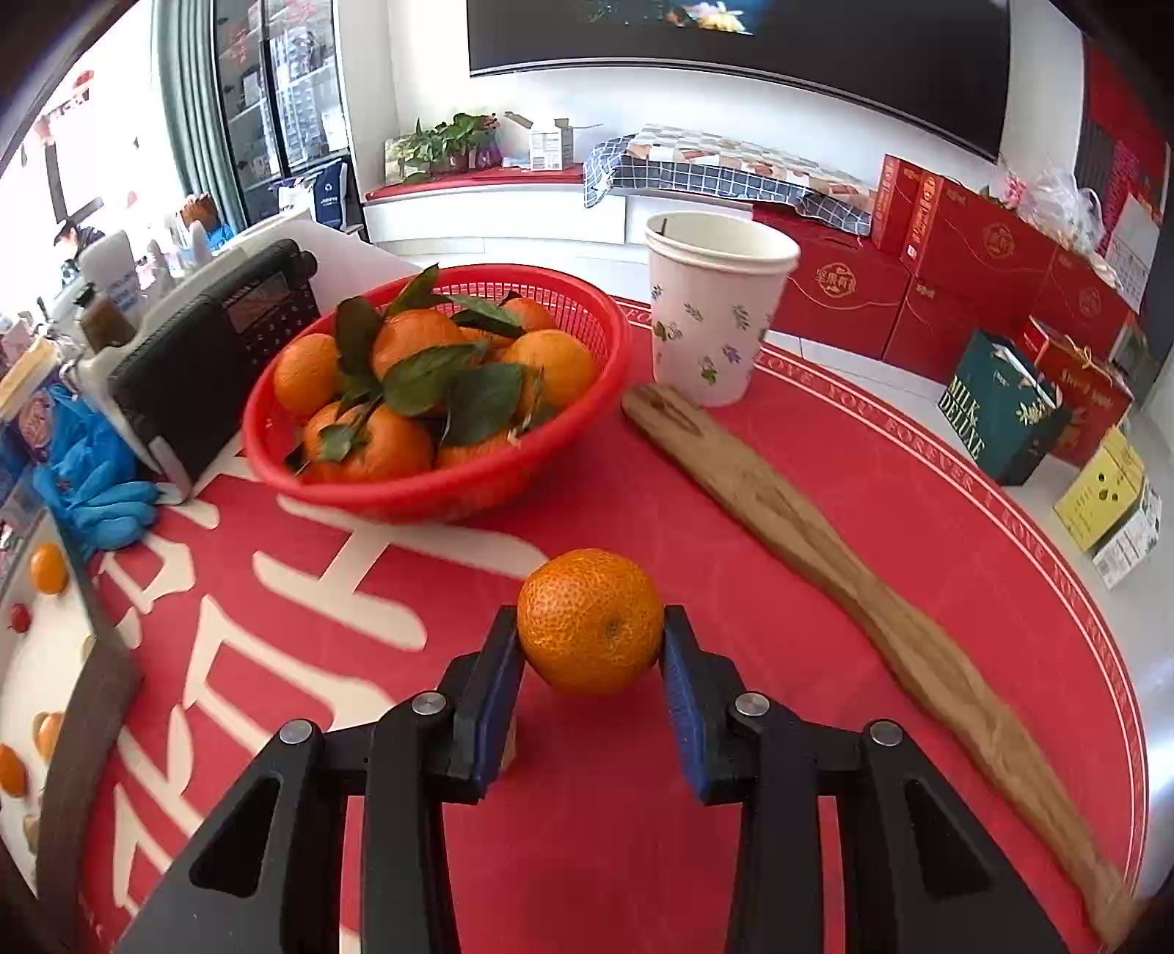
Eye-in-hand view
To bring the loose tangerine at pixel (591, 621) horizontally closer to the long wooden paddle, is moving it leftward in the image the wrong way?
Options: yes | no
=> yes
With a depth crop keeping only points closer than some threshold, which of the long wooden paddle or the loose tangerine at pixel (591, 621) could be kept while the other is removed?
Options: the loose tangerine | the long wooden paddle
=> the loose tangerine
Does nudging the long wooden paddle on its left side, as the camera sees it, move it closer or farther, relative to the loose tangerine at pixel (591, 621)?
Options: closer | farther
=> farther
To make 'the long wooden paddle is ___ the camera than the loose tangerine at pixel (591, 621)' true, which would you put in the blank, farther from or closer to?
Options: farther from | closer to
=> farther from
